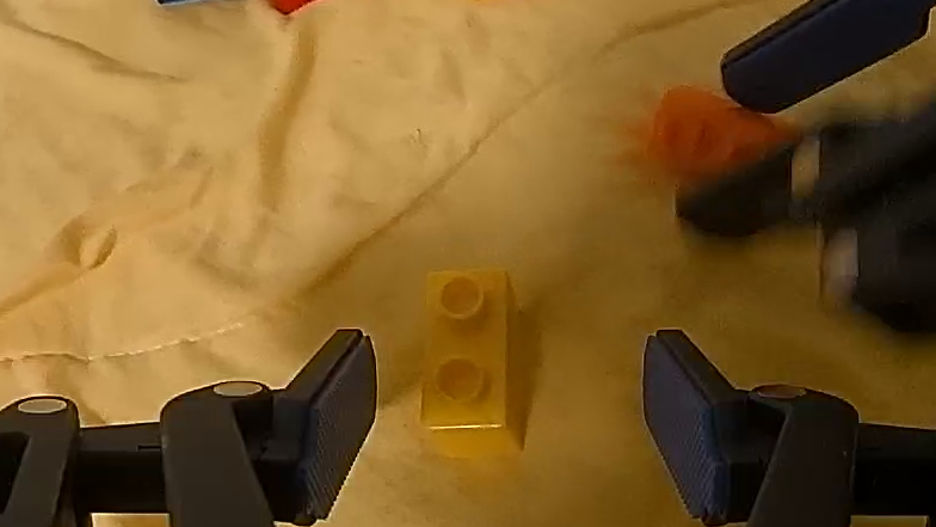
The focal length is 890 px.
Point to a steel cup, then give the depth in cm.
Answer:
No steel cup visible
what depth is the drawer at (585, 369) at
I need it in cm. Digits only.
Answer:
Not in the image
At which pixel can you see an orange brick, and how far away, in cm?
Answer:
(695, 132), 21.9 cm
